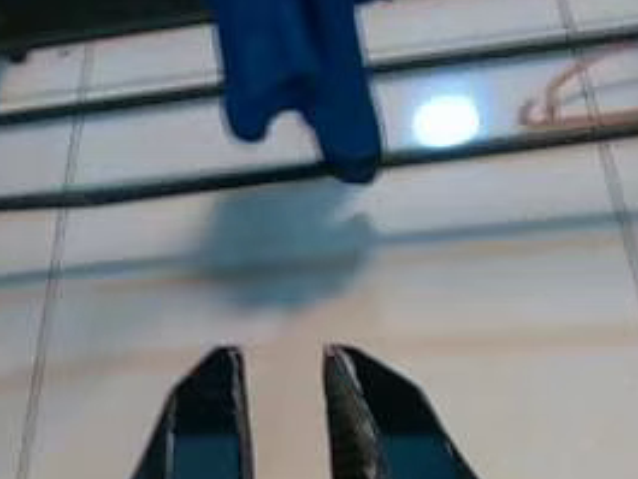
From the camera's viewpoint, the closer of the spot at (359,95) and the spot at (148,227) is the spot at (359,95).
In camera coordinates, the spot at (225,215) has a depth of 98.3 cm.
Along the camera's viewing axis, the spot at (494,234) is 93.5 cm out.
In the real scene, the spot at (494,234) and the spot at (225,215) are separated by 26.2 cm, point to point.
Relative to the camera, the spot at (39,135) sits at a depth of 109.1 cm.
The distance of the spot at (148,227) from the spot at (398,225) is about 25.1 cm.
The distance between the lens and the spot at (583,121) is 100.1 cm.
The camera is separated from the spot at (398,225) by 95.3 cm.
